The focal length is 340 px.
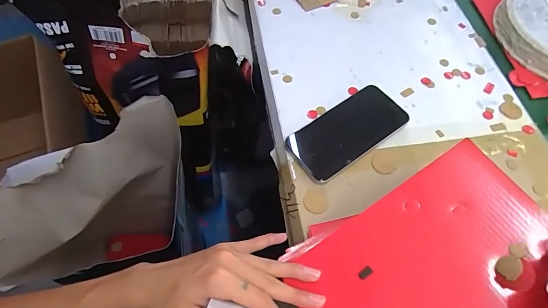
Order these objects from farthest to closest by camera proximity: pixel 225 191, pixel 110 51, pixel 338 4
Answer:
pixel 225 191 → pixel 338 4 → pixel 110 51

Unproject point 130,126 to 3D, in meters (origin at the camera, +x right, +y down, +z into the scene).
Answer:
(-0.253, -0.048, 0.593)

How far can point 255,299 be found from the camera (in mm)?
298

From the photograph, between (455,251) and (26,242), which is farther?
(26,242)

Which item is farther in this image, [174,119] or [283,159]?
[174,119]

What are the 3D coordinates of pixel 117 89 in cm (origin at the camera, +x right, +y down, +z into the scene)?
(-24.8, -10.2, 53.5)

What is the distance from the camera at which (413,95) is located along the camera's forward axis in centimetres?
47.6

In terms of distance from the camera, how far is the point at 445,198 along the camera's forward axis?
30.9 cm

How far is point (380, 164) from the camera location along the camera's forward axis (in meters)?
0.416

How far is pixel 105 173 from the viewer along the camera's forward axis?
631mm

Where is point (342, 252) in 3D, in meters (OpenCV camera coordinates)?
(0.066, 0.095, 0.326)

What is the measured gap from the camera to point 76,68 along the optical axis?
49.8cm

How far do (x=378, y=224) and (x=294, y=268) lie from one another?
0.295 feet

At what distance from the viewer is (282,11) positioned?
0.558 m

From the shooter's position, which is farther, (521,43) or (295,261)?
(521,43)

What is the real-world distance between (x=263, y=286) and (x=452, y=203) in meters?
0.187

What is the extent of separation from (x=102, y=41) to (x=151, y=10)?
0.357ft

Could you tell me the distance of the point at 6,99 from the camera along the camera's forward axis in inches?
51.48

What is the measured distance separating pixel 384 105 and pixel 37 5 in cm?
46.4

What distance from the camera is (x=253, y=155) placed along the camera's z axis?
3.976 ft

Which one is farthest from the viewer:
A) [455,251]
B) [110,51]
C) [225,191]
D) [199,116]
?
[225,191]

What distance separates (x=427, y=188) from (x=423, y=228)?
0.122 feet

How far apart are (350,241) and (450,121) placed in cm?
24.3
